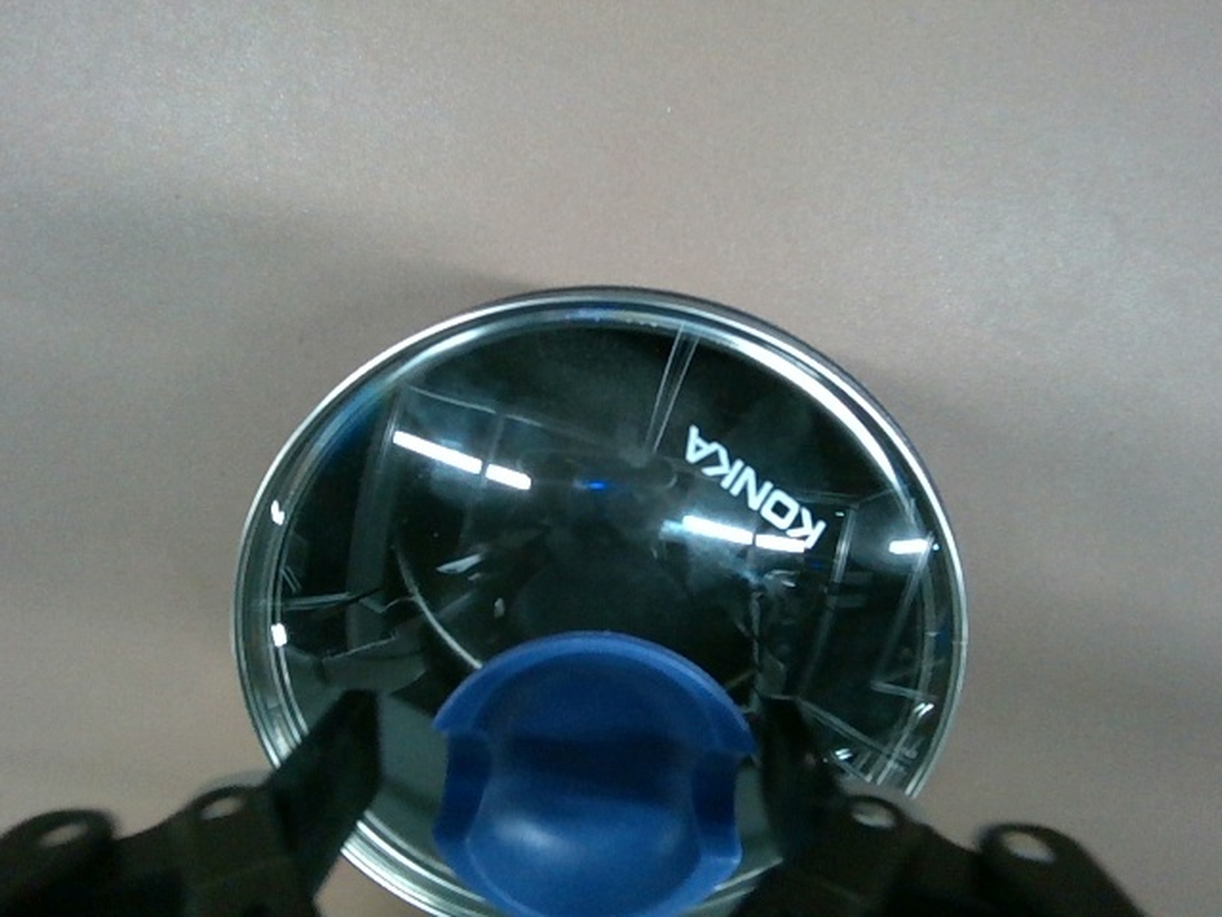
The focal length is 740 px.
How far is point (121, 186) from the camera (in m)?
0.230
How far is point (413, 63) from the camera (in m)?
0.219
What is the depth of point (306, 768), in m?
0.120
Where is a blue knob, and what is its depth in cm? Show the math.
Pixel: (594, 774)
Edges: (445, 774), (739, 774)
Apparent size = 739 - 445 = 294 px
Physical size: about 5.4 cm
Depth = focal length * physical size / apparent size = 740 * 5.4 / 294 = 13.6 cm
